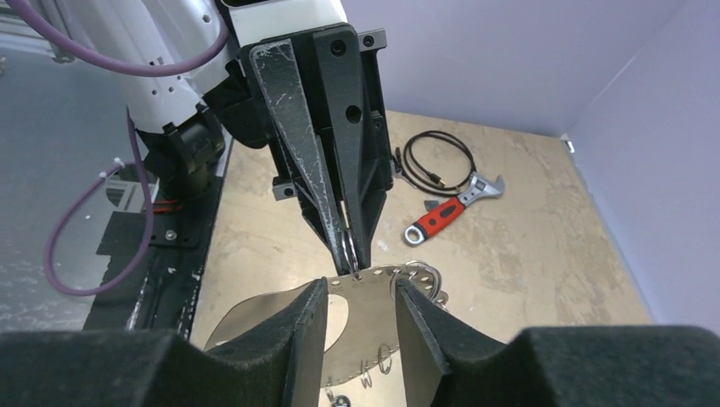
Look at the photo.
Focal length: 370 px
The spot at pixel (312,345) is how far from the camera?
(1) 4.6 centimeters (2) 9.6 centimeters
(2)
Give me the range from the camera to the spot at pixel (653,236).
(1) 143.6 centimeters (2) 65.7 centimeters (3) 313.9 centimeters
(2)
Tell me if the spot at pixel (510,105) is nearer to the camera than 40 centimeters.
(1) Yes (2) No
(2)
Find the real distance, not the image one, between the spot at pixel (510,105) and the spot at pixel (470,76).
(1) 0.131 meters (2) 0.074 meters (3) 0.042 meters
(1)
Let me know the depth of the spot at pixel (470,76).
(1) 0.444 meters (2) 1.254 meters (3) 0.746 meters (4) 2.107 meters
(3)
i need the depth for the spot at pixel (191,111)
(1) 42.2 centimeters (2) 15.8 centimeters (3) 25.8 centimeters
(1)
